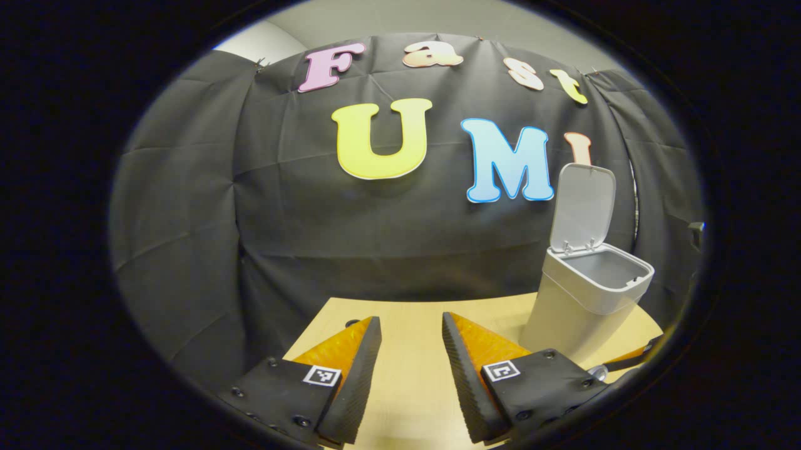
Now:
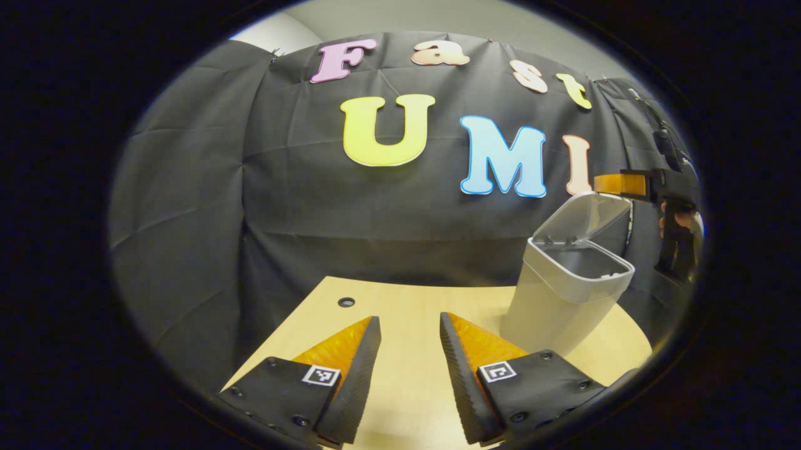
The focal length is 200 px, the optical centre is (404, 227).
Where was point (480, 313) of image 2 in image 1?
[496, 324]
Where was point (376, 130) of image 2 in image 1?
[372, 140]
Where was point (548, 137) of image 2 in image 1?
[550, 136]
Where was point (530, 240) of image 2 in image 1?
[549, 249]
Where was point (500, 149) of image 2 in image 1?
[504, 152]
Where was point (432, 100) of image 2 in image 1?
[428, 104]
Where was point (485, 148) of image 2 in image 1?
[489, 152]
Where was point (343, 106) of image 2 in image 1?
[334, 115]
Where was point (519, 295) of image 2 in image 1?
[538, 308]
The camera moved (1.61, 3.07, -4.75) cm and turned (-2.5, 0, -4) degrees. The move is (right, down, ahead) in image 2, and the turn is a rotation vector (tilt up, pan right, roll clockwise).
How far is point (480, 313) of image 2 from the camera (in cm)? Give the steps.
Match in image 1: (496, 324)
Lens distortion: too large to triangulate
Depth by eye ~ 59.2 cm
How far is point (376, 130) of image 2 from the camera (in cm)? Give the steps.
Match in image 1: (372, 140)
Lens distortion: too large to triangulate
Depth by eye ~ 64.6 cm
